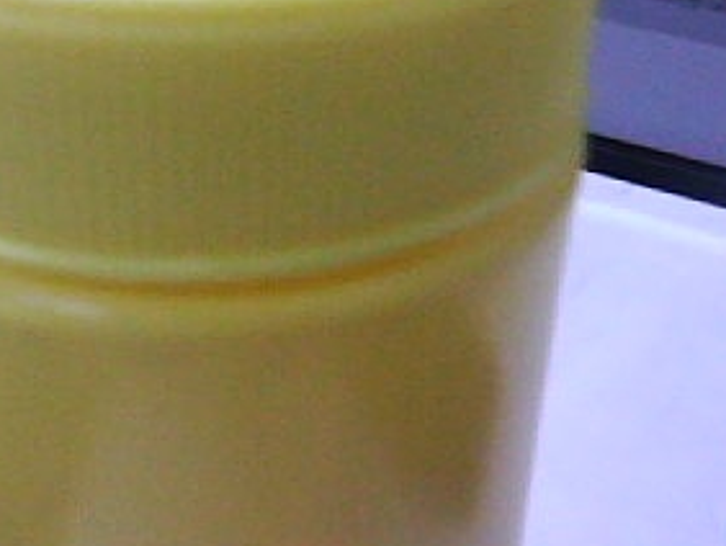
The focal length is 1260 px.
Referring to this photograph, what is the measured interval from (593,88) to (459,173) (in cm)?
30.4

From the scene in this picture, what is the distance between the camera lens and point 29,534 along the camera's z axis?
103 millimetres

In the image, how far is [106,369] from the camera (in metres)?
0.089

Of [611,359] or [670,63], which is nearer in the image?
[611,359]

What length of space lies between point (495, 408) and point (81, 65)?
0.172 ft

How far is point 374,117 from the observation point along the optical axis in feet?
0.267

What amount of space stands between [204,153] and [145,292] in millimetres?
12

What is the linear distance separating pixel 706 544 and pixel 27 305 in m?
0.206

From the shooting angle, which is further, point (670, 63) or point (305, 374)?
point (670, 63)

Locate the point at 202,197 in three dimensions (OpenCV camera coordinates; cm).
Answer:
(-1.0, -0.5, 8.2)

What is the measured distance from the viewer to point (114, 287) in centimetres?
8.5

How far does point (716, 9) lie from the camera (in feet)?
1.112

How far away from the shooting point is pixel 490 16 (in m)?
0.084

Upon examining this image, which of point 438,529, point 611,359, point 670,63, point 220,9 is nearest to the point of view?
point 220,9

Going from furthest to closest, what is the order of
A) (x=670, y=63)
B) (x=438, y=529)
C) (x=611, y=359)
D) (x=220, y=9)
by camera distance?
(x=670, y=63) > (x=611, y=359) > (x=438, y=529) > (x=220, y=9)

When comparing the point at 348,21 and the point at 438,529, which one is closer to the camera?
the point at 348,21

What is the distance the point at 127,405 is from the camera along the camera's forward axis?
9.1 centimetres

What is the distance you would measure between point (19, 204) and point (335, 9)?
2.5cm

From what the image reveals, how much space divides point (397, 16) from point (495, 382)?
4.2 cm

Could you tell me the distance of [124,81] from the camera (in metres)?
0.077

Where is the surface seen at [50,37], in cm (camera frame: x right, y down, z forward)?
(-1.9, -1.4, 7.6)

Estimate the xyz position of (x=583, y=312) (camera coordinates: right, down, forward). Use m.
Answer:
(0.056, 0.010, 0.328)

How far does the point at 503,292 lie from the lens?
0.104 m
